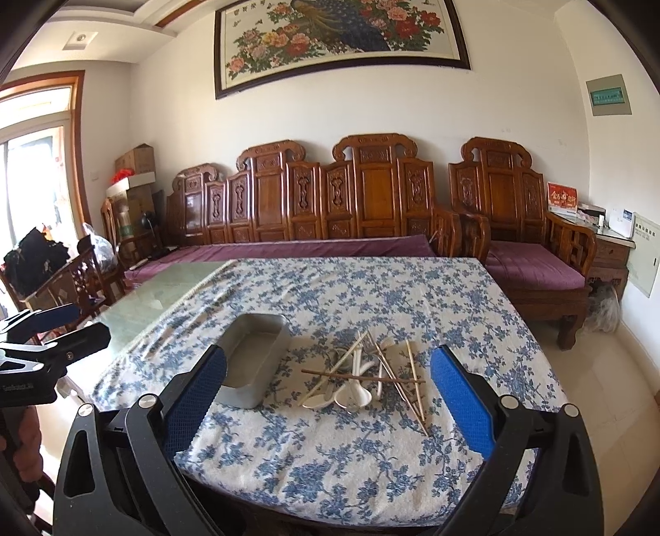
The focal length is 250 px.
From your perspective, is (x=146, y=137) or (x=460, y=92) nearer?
(x=460, y=92)

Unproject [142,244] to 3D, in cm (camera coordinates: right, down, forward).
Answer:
(-149.6, -27.1, 163.9)

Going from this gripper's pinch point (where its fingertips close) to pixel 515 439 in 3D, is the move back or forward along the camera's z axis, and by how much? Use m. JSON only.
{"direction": "back", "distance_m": 0.082}

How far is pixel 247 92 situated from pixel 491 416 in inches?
80.82

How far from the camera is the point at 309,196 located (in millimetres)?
1570

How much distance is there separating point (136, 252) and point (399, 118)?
2133 millimetres

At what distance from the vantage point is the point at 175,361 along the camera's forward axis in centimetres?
47.5

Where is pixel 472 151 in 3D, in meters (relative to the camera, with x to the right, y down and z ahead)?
(0.894, -0.787, 1.255)

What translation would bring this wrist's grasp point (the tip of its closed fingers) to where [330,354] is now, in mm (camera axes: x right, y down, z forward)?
(2, 113, 353)

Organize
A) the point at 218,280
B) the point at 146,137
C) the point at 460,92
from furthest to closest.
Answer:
the point at 146,137, the point at 460,92, the point at 218,280

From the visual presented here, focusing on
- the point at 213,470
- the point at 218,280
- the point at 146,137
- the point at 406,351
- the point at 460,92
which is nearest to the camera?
the point at 213,470

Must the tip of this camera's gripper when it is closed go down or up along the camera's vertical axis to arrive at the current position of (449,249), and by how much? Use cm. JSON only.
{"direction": "up", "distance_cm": 15.9}

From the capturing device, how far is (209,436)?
12.18 inches

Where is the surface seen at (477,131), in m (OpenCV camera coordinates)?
(0.949, -0.934, 1.214)

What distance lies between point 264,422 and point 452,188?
1.528 meters

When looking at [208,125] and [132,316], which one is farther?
[208,125]

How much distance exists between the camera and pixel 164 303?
73.5 cm

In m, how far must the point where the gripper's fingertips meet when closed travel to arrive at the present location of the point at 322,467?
0.254

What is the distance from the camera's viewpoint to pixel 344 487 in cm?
23.7

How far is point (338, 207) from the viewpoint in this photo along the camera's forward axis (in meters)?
1.539

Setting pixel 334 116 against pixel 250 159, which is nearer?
pixel 334 116

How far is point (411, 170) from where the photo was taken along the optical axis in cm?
138.0

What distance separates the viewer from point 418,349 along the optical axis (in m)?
0.464

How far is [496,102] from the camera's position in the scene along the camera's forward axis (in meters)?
1.080

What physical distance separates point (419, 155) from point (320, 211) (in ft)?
2.402

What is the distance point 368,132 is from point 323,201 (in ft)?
1.773

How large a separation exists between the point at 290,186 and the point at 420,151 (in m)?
0.872
